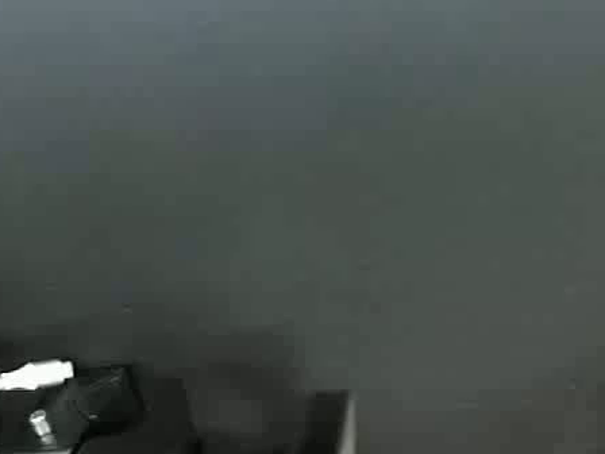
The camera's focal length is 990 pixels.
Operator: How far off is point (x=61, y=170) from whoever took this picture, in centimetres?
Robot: Looks like 45.4 centimetres.
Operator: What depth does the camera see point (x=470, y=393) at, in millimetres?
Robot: Looks like 505 millimetres.
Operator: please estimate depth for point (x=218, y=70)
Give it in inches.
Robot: That's 17.2 inches.
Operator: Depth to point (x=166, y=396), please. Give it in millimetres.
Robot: Its depth is about 450 millimetres.
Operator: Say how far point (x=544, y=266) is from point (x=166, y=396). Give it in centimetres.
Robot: Straight line: 18.9 centimetres.
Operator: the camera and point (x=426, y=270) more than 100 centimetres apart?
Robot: No.
